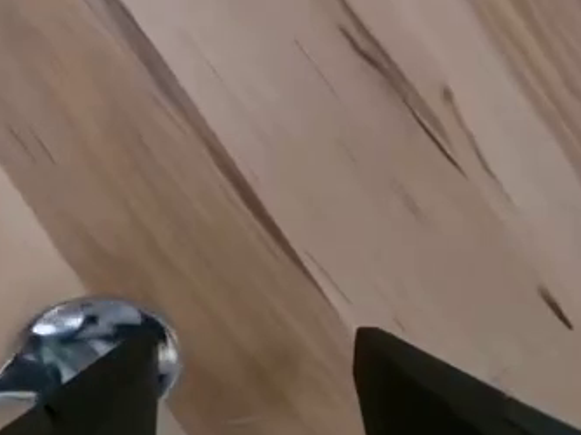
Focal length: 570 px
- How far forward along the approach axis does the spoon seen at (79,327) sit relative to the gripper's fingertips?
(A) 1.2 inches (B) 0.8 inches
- B
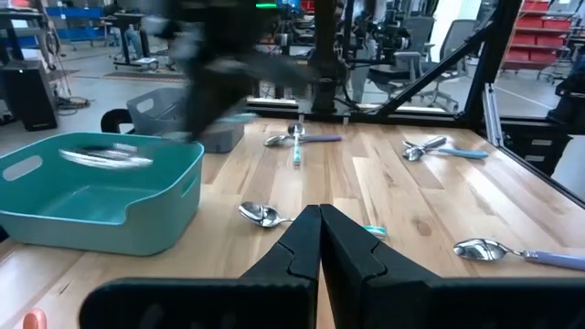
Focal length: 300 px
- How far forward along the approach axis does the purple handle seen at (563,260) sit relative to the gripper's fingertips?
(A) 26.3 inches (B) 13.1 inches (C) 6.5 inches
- C
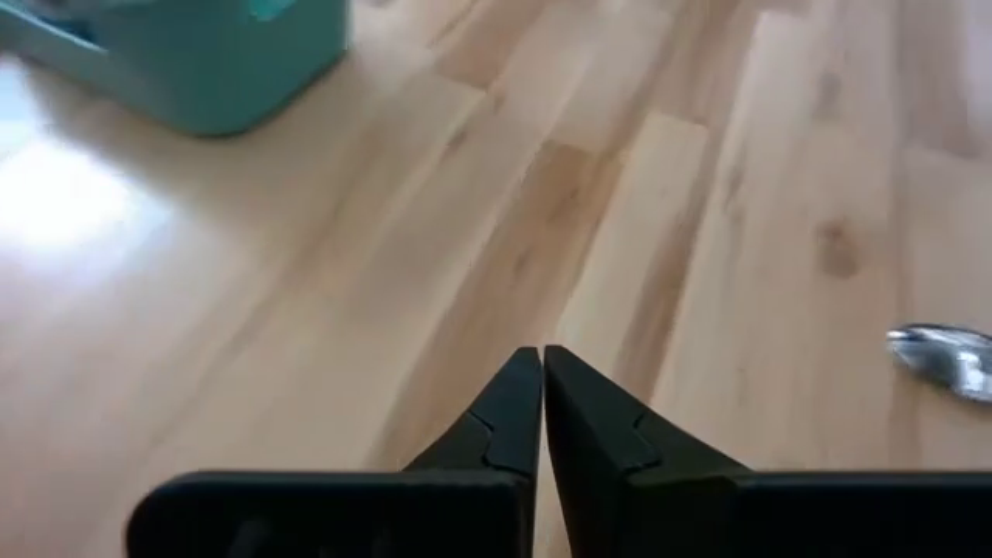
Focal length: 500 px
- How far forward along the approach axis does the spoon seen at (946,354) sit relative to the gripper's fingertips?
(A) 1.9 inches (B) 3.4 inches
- B
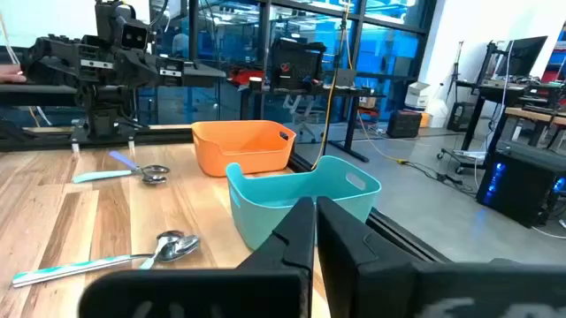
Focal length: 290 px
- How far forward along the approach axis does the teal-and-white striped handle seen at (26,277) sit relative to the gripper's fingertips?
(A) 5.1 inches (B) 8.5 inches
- A
